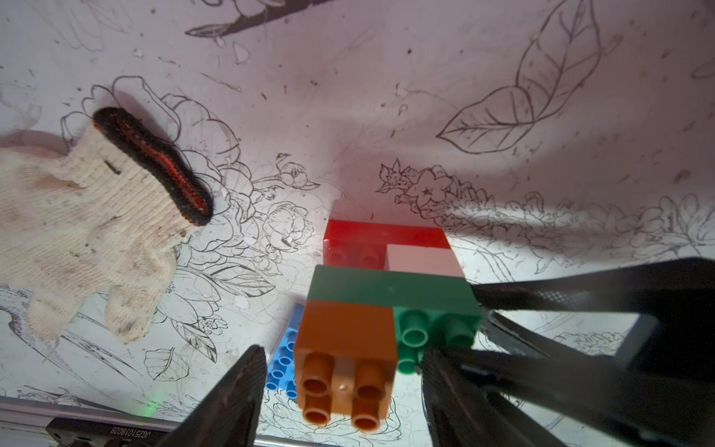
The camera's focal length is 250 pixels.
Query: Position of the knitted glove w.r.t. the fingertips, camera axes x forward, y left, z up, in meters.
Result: [0.047, 0.146, 0.052]
